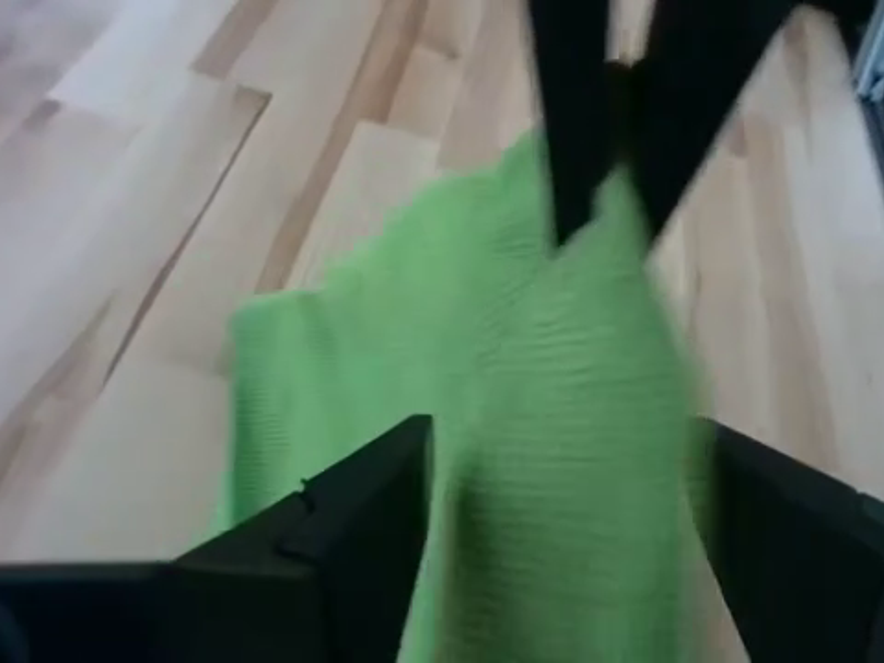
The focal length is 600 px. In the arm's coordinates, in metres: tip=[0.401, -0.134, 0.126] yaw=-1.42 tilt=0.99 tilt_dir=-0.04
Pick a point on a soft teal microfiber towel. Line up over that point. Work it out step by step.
Soft teal microfiber towel: at (568, 356)
Spot straight below the gripper: (561, 441)
Error right in the picture ≈ -0.008 m
Error up in the picture ≈ 0.003 m
Picture right, in the arm's axes = (cos(yaw), sin(yaw)) = (cos(-1.42), sin(-1.42)) = (0.150, -0.989)
Picture up, in the arm's axes = (-sin(yaw), cos(yaw)) = (0.989, 0.150)
Move = error right · picture right + error up · picture up = -0.008 · (0.150, -0.989) + 0.003 · (0.989, 0.150) = (0.002, 0.008) m
Target = tip + move = (0.401, -0.134) + (0.002, 0.008) = (0.403, -0.126) m
Distance to move = √(0.002² + 0.008²) = 0.008 m
Lined up before moving (within 0.02 m)? 0.008 < 0.02, so yes
